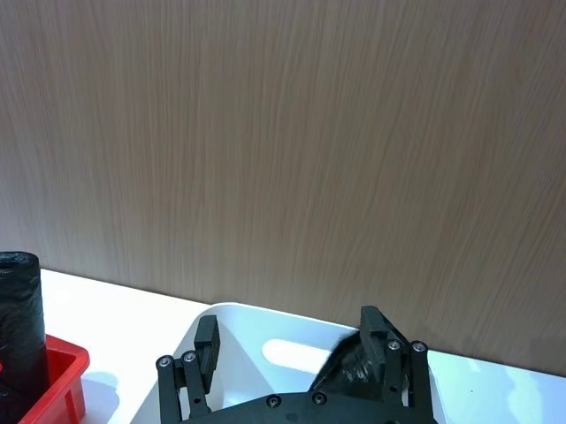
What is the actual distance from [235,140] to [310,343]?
213mm

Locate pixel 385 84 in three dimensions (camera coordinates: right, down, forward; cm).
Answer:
(9.5, -11.8, 31.8)

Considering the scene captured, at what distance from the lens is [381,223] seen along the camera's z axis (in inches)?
14.88

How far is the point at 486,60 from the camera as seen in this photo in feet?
0.97

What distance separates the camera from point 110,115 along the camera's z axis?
1.233ft

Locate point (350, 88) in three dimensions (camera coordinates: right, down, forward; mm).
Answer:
(65, -116, 325)

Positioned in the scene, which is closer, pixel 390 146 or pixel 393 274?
pixel 390 146

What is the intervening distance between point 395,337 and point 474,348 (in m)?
0.36

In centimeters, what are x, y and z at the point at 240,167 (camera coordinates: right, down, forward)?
(-4.4, -4.9, 37.7)

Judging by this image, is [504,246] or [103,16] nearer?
[103,16]

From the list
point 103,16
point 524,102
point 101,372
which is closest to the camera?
point 524,102

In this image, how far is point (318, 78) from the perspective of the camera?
325 mm

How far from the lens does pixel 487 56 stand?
11.61 inches

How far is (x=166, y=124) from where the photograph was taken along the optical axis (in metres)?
0.37

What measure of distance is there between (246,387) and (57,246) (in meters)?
0.33

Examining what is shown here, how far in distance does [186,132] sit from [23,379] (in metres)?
0.26

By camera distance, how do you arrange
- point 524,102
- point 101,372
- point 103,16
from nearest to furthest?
point 524,102 < point 103,16 < point 101,372

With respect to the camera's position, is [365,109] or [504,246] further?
[504,246]

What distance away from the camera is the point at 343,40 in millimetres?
308

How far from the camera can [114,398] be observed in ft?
1.11

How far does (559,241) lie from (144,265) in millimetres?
479

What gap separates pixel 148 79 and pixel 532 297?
47.7cm

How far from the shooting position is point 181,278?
1.505ft
